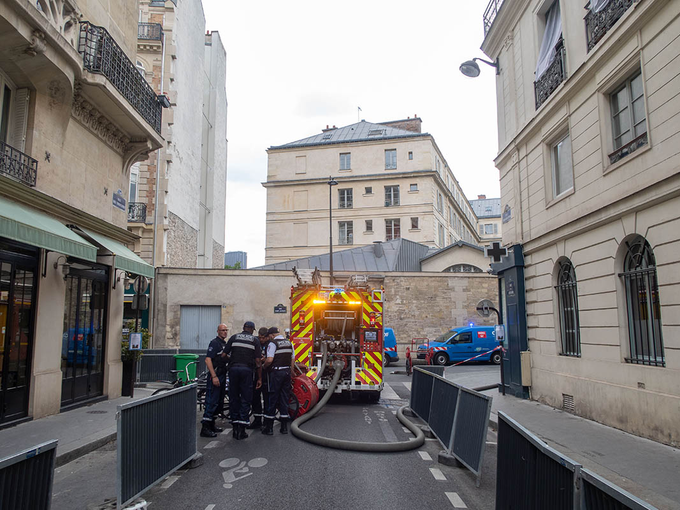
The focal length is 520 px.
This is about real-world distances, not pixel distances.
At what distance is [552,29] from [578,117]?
2854mm

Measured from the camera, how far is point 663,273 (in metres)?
7.90

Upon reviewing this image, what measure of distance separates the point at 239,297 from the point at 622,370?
18.9 m

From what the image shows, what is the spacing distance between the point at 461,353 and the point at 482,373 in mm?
4336

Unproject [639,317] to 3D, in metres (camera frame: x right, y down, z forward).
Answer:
(5.05, 1.06, 8.82)

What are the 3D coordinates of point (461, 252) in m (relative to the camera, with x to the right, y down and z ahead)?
(7.97, -0.18, 34.18)

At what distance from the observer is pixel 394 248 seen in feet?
124

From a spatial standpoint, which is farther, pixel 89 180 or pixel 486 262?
pixel 486 262

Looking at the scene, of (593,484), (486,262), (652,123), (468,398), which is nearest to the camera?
(593,484)

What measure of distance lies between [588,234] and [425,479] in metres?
6.42

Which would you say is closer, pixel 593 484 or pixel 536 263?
pixel 593 484

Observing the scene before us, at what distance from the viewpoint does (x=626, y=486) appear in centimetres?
583

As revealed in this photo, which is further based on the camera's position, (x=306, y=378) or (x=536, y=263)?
(x=536, y=263)

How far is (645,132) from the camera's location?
8597 millimetres

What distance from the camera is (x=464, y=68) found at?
1339 cm

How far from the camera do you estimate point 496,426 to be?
935cm

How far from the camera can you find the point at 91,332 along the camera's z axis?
39.1 feet

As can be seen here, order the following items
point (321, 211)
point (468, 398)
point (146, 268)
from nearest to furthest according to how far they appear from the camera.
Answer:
point (468, 398) < point (146, 268) < point (321, 211)

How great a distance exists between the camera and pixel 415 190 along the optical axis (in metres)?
48.0

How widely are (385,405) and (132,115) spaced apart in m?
9.03

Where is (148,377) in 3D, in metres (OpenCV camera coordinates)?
(-5.89, 3.77, 15.96)

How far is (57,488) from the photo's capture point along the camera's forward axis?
5.83m

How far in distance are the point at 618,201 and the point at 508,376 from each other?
6.34 m
